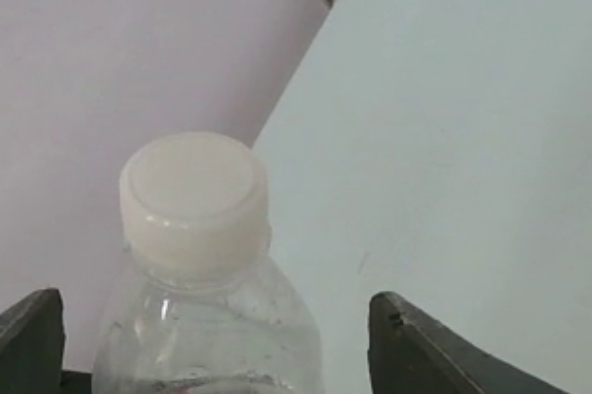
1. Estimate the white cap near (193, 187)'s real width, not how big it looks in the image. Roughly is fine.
3 centimeters
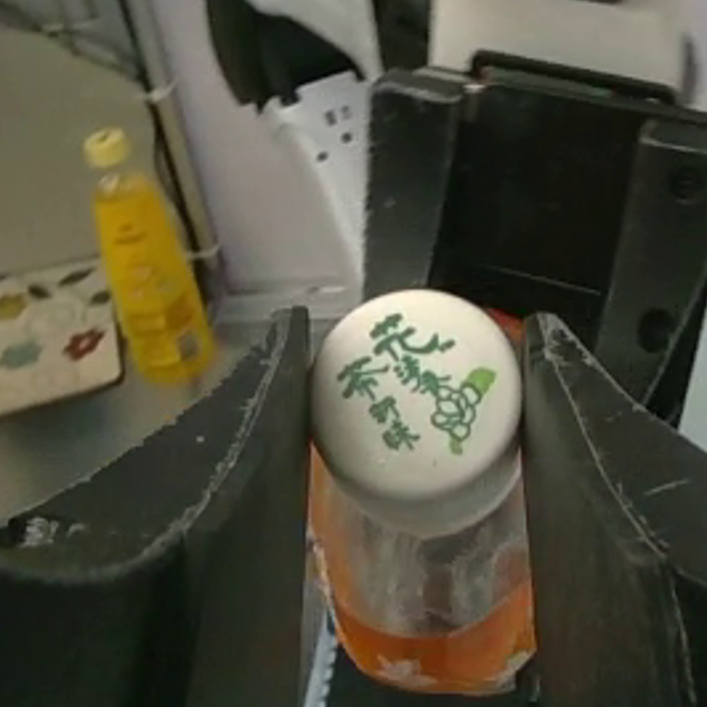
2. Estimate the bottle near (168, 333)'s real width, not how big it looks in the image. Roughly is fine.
6 centimeters
